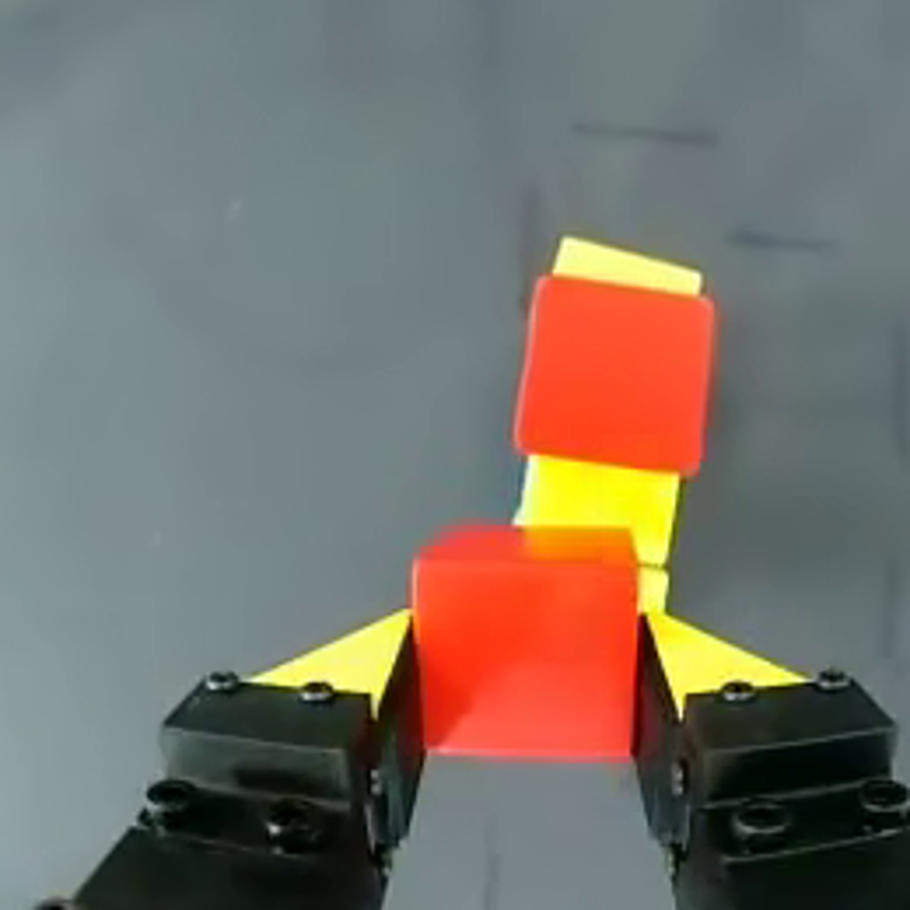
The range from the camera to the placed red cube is 12 centimeters.
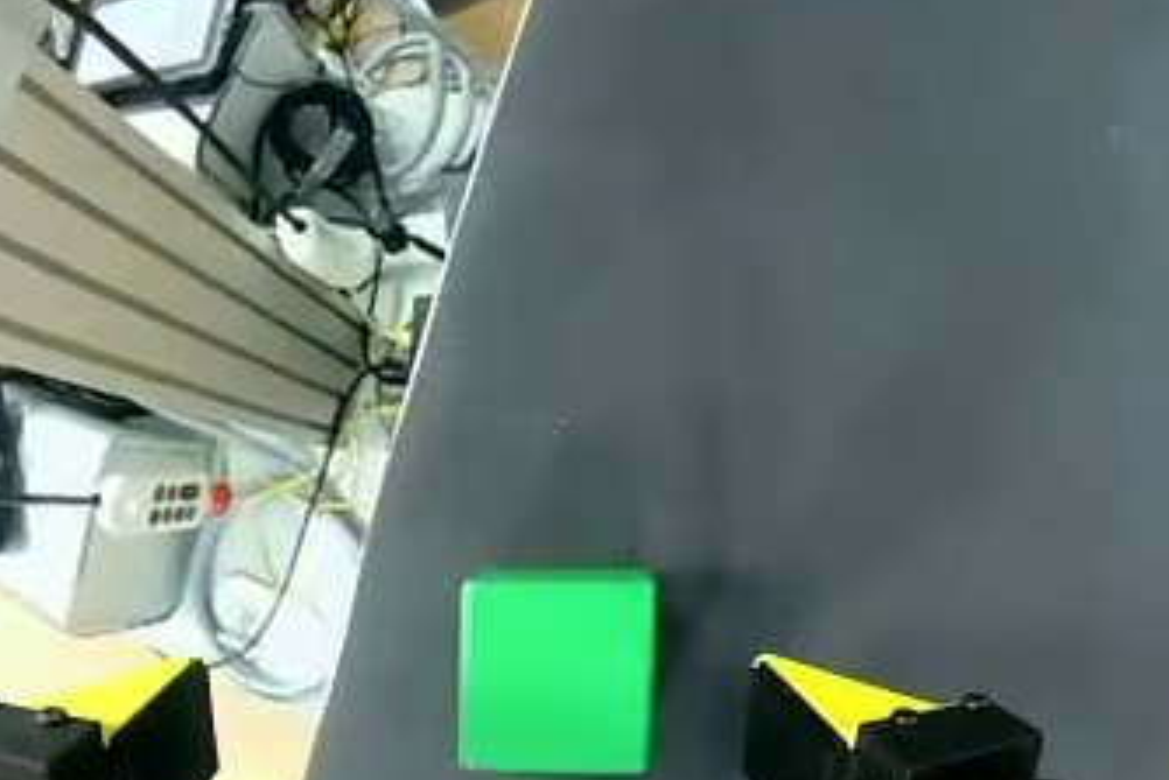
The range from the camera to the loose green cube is 10 centimeters.
